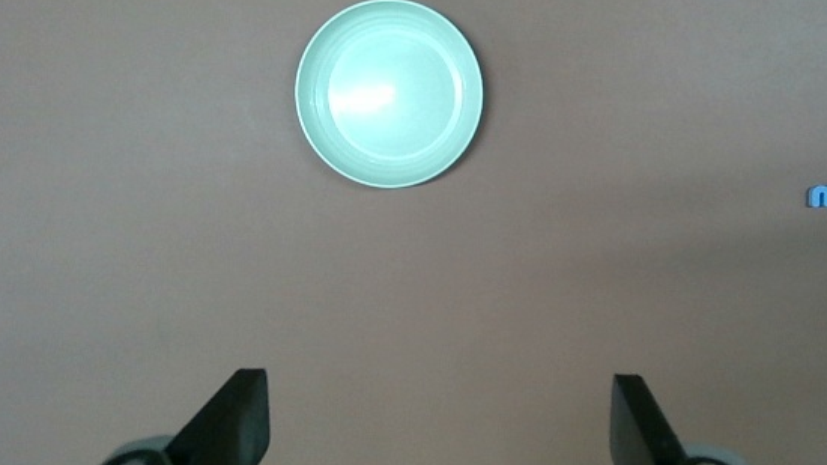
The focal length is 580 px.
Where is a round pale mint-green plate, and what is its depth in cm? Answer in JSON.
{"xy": [388, 74], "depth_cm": 63.8}
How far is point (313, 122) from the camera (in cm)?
62.7
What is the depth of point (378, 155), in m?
0.643
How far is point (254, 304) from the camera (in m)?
0.663
